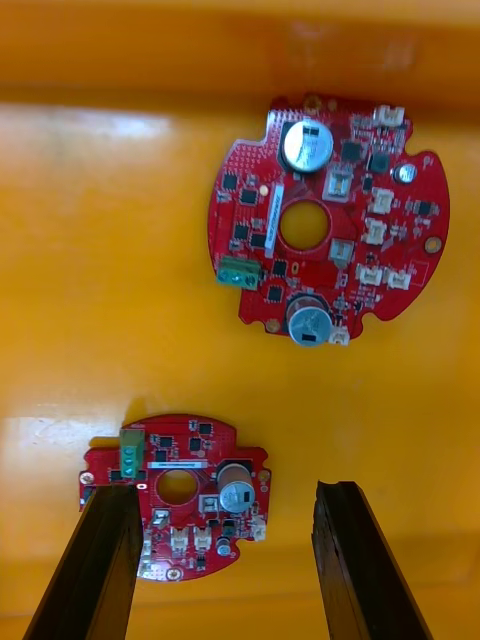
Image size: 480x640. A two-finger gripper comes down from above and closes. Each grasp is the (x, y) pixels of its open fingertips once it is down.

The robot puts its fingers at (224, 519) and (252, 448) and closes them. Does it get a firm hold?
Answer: Yes

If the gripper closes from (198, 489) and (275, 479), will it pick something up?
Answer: Yes

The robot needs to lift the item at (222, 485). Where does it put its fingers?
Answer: [[195, 481], [277, 489]]

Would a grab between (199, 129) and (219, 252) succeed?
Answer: No

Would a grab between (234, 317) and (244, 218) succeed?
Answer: Yes

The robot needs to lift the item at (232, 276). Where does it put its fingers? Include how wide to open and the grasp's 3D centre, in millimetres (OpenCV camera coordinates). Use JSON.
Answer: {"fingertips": [[235, 307], [244, 229]], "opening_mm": 31, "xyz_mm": [4, -16, 154]}

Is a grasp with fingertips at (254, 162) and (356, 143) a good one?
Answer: Yes

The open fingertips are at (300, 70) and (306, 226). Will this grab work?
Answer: No

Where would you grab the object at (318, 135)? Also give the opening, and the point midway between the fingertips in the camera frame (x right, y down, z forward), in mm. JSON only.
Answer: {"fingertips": [[259, 145], [348, 160]], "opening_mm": 32, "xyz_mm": [26, -56, 139]}

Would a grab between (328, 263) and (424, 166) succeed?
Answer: No

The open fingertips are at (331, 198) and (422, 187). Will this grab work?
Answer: No

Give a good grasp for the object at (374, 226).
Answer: [[337, 212], [414, 219]]

